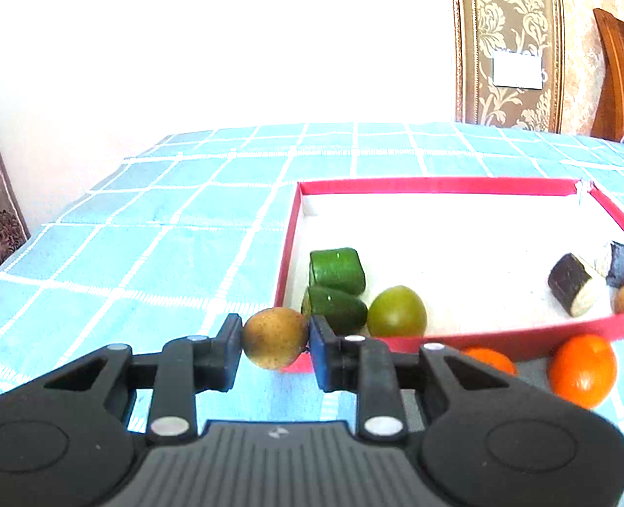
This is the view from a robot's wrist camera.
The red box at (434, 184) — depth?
32.7 cm
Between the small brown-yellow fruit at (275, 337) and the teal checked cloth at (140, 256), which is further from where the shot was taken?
The teal checked cloth
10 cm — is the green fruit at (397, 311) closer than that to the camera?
No
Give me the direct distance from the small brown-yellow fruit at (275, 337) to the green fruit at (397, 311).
8.2 cm
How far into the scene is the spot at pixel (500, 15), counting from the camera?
67.3 cm
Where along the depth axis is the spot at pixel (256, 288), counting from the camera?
26.6 cm
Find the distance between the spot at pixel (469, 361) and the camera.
8.9 cm
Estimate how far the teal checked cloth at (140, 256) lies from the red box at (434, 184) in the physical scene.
28.0 cm
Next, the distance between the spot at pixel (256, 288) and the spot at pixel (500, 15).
89.4 cm
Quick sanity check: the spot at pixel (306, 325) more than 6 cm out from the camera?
Yes
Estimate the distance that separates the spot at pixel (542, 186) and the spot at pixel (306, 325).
31.4 cm
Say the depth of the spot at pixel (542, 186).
32.0 cm
